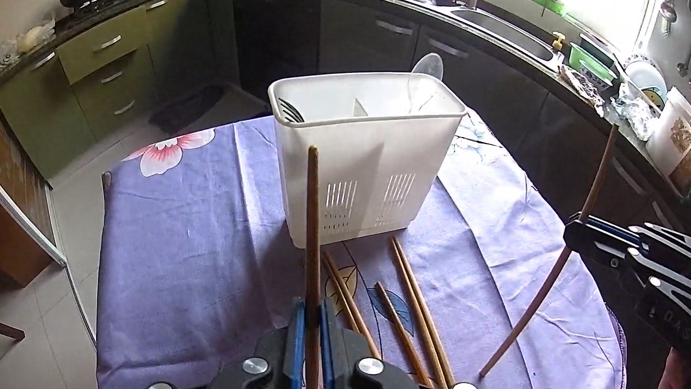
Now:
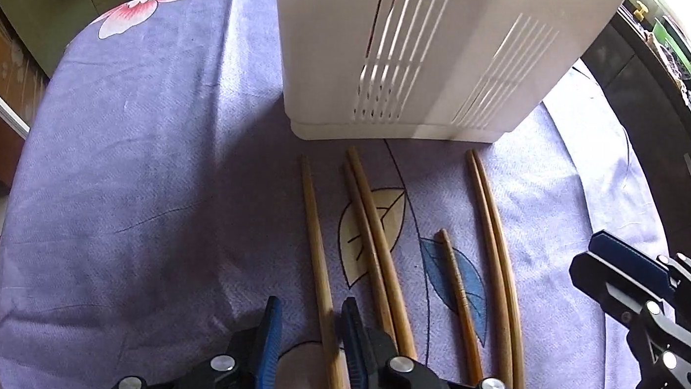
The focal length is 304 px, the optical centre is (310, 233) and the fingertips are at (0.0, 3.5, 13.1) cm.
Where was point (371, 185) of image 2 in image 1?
[338, 267]
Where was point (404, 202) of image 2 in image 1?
[356, 272]
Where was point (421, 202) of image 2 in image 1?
[365, 270]
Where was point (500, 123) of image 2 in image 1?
[403, 218]
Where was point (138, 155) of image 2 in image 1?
[207, 263]
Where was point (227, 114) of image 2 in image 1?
[257, 238]
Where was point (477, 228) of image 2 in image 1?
[399, 277]
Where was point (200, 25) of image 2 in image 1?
[221, 174]
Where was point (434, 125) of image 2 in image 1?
[366, 229]
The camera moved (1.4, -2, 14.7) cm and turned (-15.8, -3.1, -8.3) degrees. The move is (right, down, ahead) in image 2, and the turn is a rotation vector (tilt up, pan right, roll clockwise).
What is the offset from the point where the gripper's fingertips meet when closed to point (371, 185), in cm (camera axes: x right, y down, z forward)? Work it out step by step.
Same point in image 1: (338, 267)
Lens distortion: too large to triangulate
Depth by eye ≈ 14.9 cm
Right of the camera = (x - centre x) · depth / focal length = (371 - 310) · 14.9 / 304 = 3.0 cm
Down from the camera = (y - centre y) · depth / focal length = (185 - 233) · 14.9 / 304 = -2.4 cm
Offset = (right, down, depth) - fingertips = (3.0, -2.4, 14.9) - (0.0, 3.5, 13.1) = (3.0, -5.9, 1.8) cm
Is that point where the fingertips would close? no
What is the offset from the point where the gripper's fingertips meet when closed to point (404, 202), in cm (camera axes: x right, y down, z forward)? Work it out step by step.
Same point in image 1: (356, 272)
Lens distortion: too large to triangulate
Depth by eye ≈ 14.7 cm
Right of the camera ≈ 4.7 cm
Down from the camera ≈ -1.5 cm
Offset = (right, down, depth) - fingertips = (4.7, -1.5, 14.7) - (0.0, 3.5, 13.1) = (4.7, -5.0, 1.6) cm
Is that point where the fingertips would close? no
